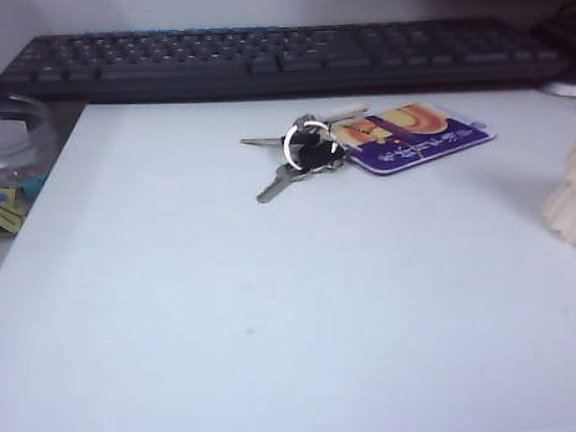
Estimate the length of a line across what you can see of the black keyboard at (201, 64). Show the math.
Physical size ≈ 43.3 cm
Edges: (3, 72), (555, 51)
Size in the image = √((555 − 3)² + (72 − 51)²) = 552 px
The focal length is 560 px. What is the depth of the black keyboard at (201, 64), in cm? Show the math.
Distance = focal length × physical size / size in the image = 560 × 43.3 / 552 = 43.9 cm
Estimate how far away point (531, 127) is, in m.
0.398
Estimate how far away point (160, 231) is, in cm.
30.2
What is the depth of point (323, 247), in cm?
28.8
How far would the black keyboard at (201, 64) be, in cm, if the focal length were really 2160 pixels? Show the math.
Distance = focal length × physical size / size in the image = 2160 × 43.3 / 552 = 169.4 cm
